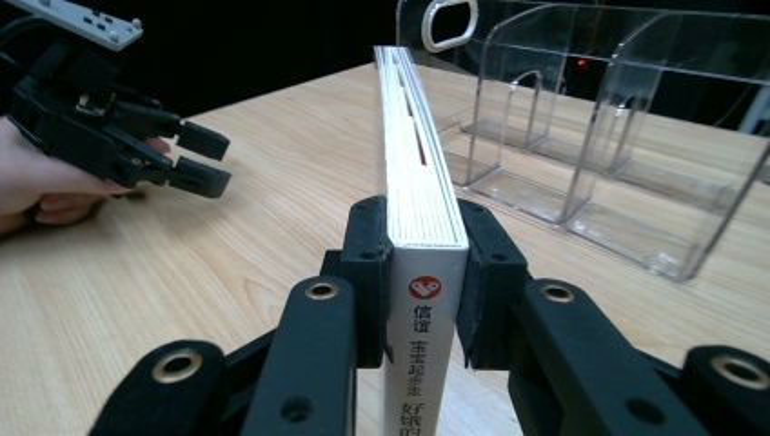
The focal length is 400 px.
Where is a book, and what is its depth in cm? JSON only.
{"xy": [413, 171], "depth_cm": 11.5}
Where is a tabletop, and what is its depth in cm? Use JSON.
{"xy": [226, 237], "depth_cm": 29.3}
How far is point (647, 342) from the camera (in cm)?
20.3
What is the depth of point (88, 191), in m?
0.28
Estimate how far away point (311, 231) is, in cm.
29.4
